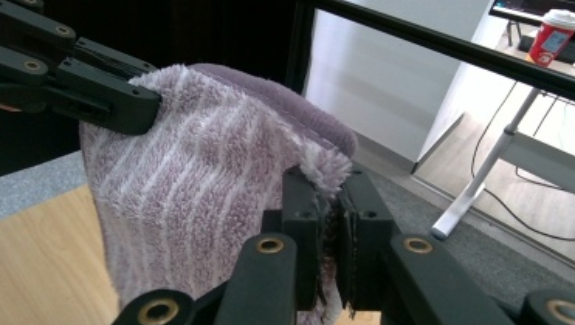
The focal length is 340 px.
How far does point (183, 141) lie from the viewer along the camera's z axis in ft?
0.519

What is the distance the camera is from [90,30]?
119.9 cm

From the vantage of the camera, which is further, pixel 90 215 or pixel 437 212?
pixel 437 212

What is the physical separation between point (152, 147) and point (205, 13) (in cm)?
135.7

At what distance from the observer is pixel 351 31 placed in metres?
1.564

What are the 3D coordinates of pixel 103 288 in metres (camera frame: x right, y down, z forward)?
(-0.228, 0.156, 0.413)

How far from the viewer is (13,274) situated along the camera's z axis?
41.4 cm

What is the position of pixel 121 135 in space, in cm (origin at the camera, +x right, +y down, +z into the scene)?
(-8.3, -1.3, 16.9)

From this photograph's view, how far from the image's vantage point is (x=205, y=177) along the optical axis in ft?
0.500

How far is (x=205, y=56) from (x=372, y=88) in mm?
786

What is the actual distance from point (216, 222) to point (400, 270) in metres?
0.091

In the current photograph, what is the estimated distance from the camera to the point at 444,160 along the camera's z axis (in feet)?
5.994

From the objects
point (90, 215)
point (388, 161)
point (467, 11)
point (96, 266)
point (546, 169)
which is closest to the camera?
point (96, 266)

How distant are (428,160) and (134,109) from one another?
1.851 m

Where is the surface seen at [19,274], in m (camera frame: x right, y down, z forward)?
(-0.331, 0.139, 0.414)

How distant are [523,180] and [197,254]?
211.7 cm

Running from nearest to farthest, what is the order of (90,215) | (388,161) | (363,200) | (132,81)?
(363,200) → (132,81) → (90,215) → (388,161)

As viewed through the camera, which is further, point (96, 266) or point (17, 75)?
point (96, 266)

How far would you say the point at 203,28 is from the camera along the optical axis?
1.390 meters

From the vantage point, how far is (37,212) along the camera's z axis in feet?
1.604

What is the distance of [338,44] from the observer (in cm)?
163.5

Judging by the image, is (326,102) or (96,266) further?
(326,102)

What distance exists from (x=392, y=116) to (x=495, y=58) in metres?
0.851
